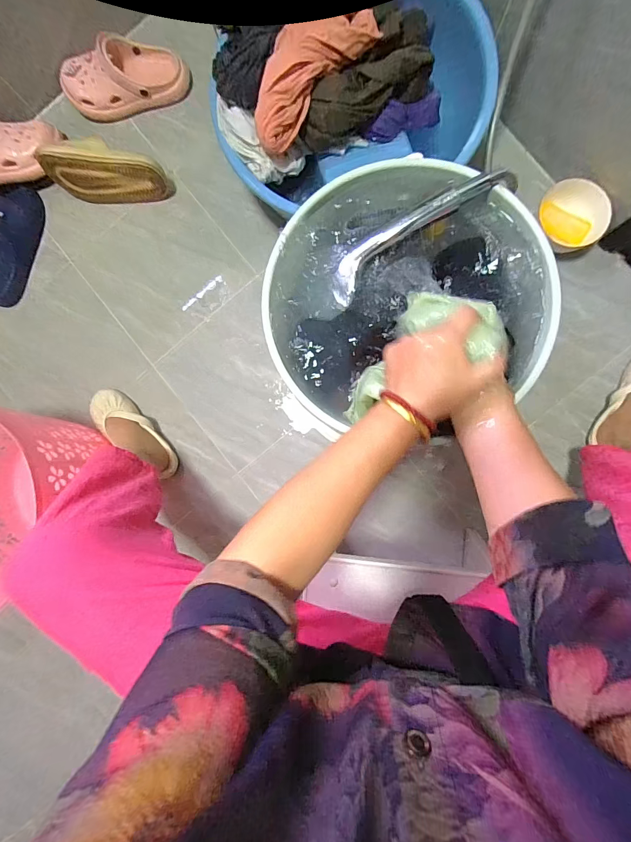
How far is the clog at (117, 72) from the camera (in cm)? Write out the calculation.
Edge pixels: (58, 78), (192, 78)
Real span ≈ 29.6 cm
Span in the image = 192 - 58 = 134 px
Focal length ≈ 360 px
Depth = focal length × real span / span in the image = 360 × 29.6 / 134 = 79.5 cm
